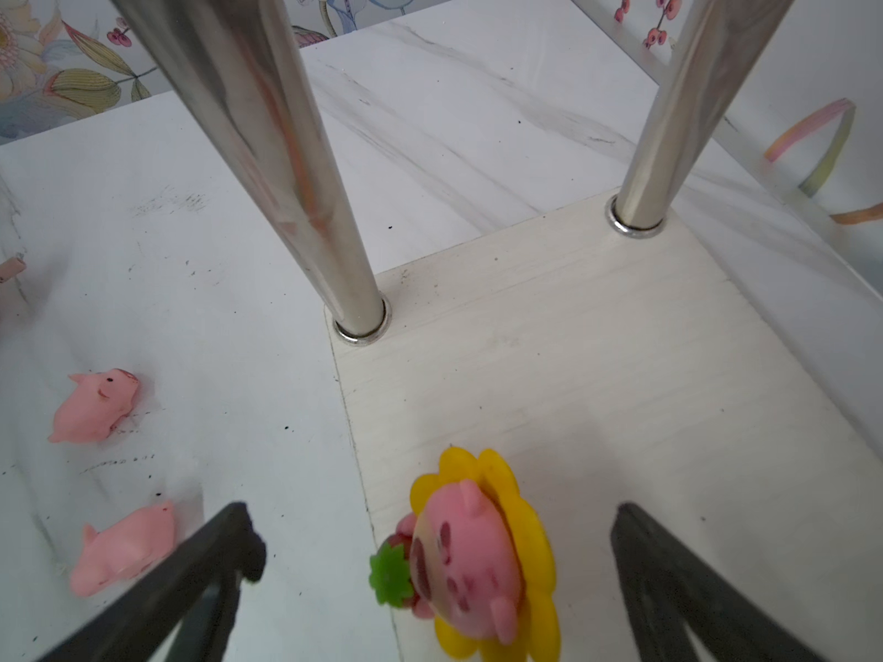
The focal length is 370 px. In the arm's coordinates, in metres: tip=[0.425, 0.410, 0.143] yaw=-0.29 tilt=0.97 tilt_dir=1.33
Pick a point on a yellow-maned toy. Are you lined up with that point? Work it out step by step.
Yellow-maned toy: at (462, 556)
Where the gripper would land if it went straight down: (427, 524)
Error right in the image ≈ 0.010 m
Error up in the image ≈ -0.008 m
Image right, in the arm's axes = (cos(yaw), sin(yaw)) = (cos(-0.29), sin(-0.29)) = (0.958, -0.286)
Image up, in the arm's axes = (-sin(yaw), cos(yaw)) = (0.286, 0.958)
Move = error right * image right + error up * image up = 0.010 * (0.958, -0.286) + (-0.008) * (0.286, 0.958) = (0.007, -0.011) m
Target = tip + move = (0.425, 0.410) + (0.007, -0.011) = (0.432, 0.399) m
Distance to move = sqrt(0.007^2 + (-0.011)^2) = 0.013 m
Lined up (within 0.02 m)? 0.013 < 0.02, so yes
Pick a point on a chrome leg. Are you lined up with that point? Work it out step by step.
Chrome leg: at (313, 171)
Where the gripper would land if it went straight down: (427, 524)
Error right in the image ≈ -0.029 m
Error up in the image ≈ 0.082 m
Image right, in the arm's axes = (cos(yaw), sin(yaw)) = (cos(-0.29), sin(-0.29)) = (0.958, -0.286)
Image up, in the arm's axes = (-sin(yaw), cos(yaw)) = (0.286, 0.958)
Move = error right * image right + error up * image up = -0.029 * (0.958, -0.286) + 0.082 * (0.286, 0.958) = (-0.004, 0.087) m
Target = tip + move = (0.425, 0.410) + (-0.004, 0.087) = (0.421, 0.497) m
Distance to move = sqrt((-0.004)^2 + 0.087^2) = 0.087 m
Lined up (within 0.02 m)? 0.087 >= 0.02, so no
